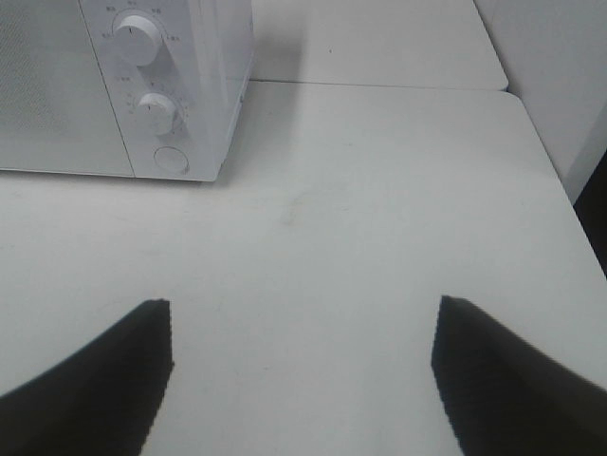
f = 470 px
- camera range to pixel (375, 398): 38 cm.
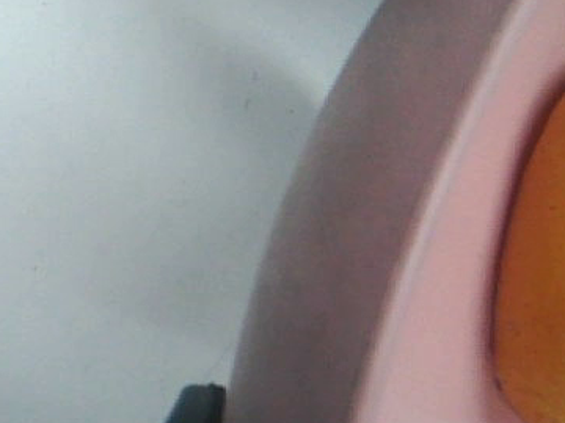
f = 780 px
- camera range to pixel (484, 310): 15 cm.
